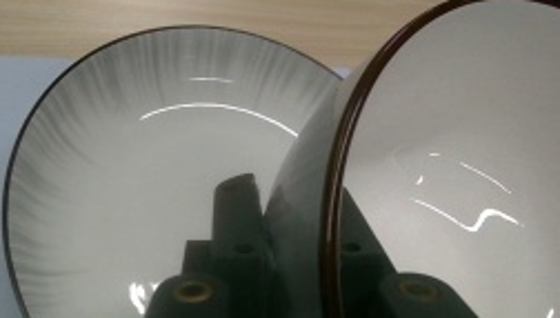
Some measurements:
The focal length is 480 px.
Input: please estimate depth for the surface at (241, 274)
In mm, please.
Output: 76 millimetres or so.
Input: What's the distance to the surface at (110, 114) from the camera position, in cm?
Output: 19.4 centimetres, roughly.
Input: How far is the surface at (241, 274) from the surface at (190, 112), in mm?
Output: Somewhere around 152 millimetres.
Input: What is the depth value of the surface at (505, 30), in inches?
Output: Depth: 4.5 inches.
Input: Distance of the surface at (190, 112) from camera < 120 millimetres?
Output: No
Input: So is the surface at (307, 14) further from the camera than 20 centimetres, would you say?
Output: Yes
